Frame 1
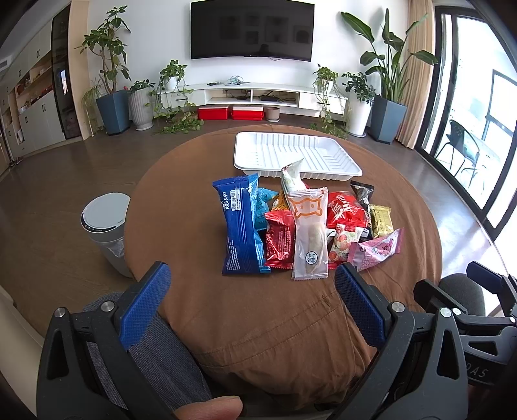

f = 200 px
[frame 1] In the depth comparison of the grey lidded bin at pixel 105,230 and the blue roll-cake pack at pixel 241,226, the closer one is the blue roll-cake pack.
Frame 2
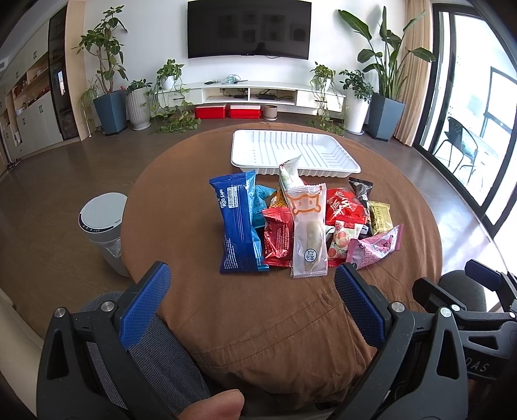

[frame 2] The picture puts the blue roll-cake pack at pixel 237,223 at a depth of 23 cm.
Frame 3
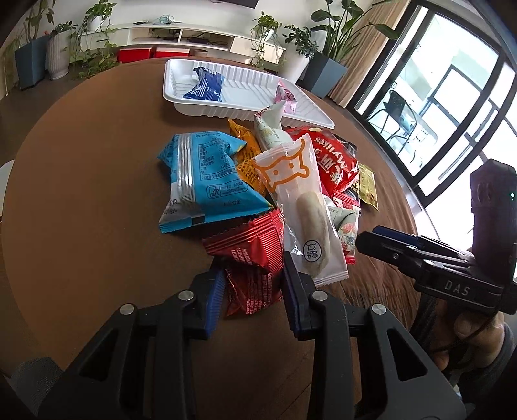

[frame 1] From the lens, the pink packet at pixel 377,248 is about 24 cm away.
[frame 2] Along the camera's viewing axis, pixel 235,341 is 18 cm out.
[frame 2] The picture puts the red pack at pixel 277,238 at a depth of 25 cm.
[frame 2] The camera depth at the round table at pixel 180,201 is 34 cm.
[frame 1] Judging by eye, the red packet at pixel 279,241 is 25 cm from the camera.
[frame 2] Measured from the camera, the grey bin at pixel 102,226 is 52 cm away.
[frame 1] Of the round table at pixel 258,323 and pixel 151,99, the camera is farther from pixel 151,99.
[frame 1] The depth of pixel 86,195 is 117 cm.
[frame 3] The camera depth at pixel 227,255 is 9 cm.
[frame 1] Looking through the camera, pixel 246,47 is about 166 cm away.
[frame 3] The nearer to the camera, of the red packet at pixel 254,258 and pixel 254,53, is the red packet at pixel 254,258.
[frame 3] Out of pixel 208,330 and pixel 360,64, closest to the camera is pixel 208,330.
